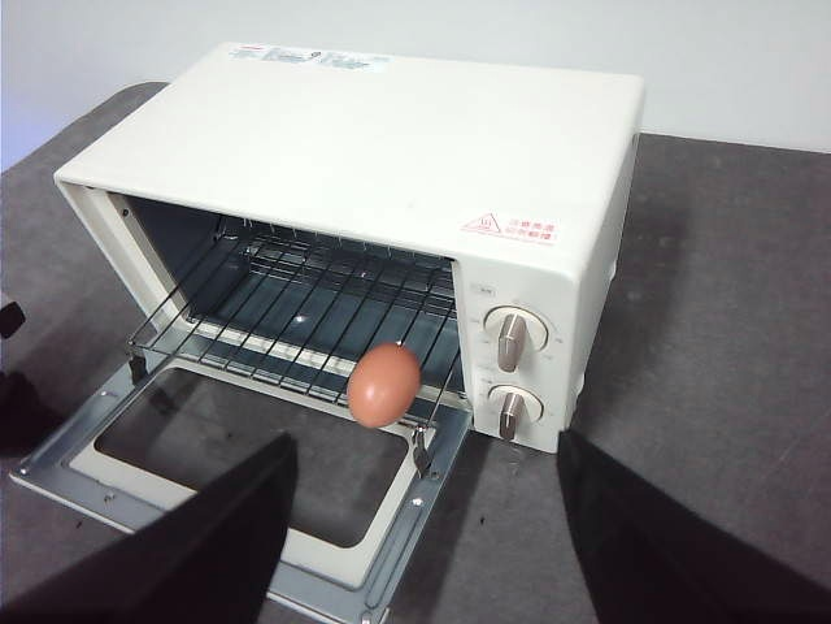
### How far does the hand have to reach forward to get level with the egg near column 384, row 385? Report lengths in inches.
Around 8.5 inches forward.

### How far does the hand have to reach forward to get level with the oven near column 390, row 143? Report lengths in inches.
Around 11.1 inches forward.

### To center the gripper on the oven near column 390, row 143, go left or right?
I'd say left.

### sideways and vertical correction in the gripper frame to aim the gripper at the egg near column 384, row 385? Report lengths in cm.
It's 2.6 centimeters to the left and 10.2 centimeters down in the gripper's frame.

